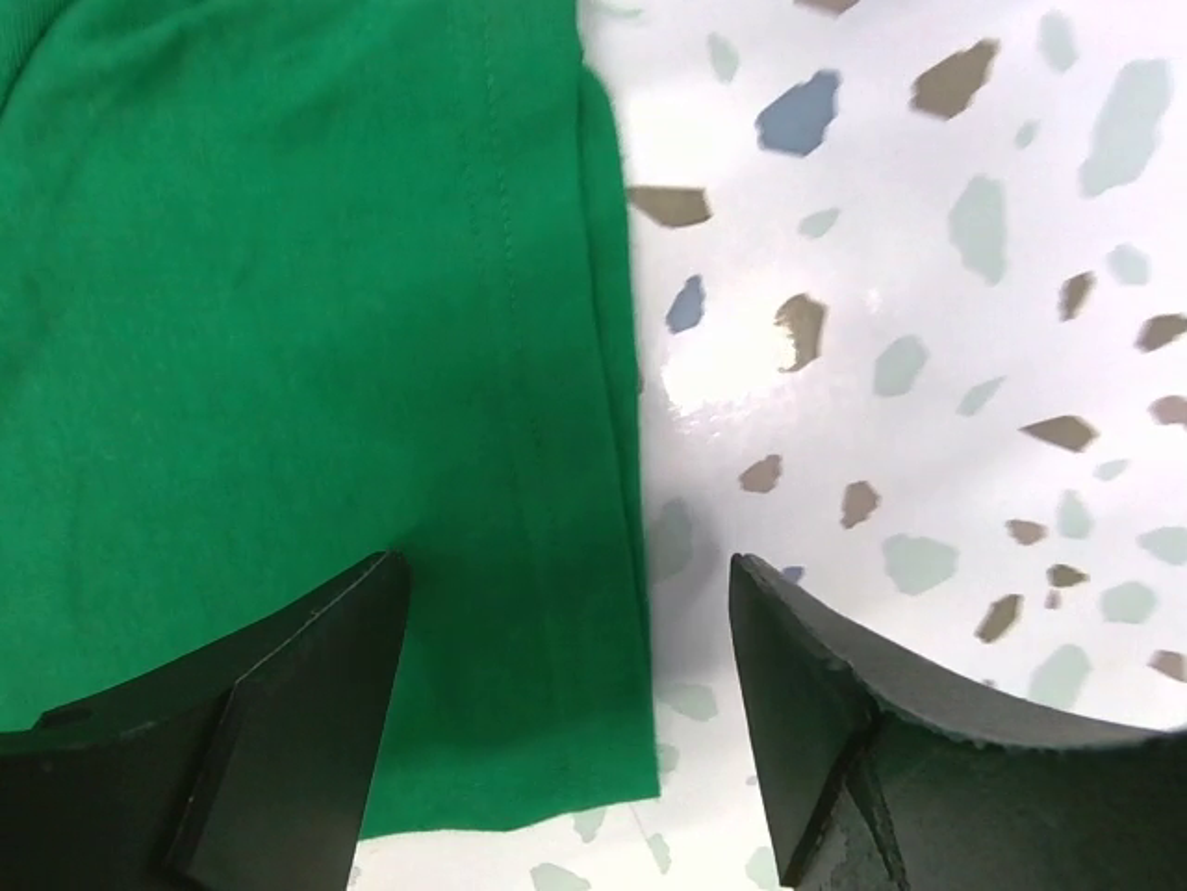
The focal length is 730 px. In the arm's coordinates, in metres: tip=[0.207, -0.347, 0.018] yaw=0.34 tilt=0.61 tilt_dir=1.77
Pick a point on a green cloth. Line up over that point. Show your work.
Green cloth: pixel (316, 283)
Going straight down, the gripper lands at: (563, 559)
Error right in the image ≈ -0.046 m
Error up in the image ≈ 0.058 m
Image right, in the arm's axes = (cos(yaw), sin(yaw)) = (cos(0.34), sin(0.34)) = (0.943, 0.333)
Image up, in the arm's axes = (-sin(yaw), cos(yaw)) = (-0.333, 0.943)
Move = error right × image right + error up × image up = -0.046 × (0.943, 0.333) + 0.058 × (-0.333, 0.943) = (-0.063, 0.039) m
New position = tip + move = (0.207, -0.347) + (-0.063, 0.039) = (0.144, -0.308) m
Distance to move = √((-0.063)² + 0.039²) = 0.074 m
Lined up before the move (within 0.02 m)? 0.074 ≥ 0.02, so no
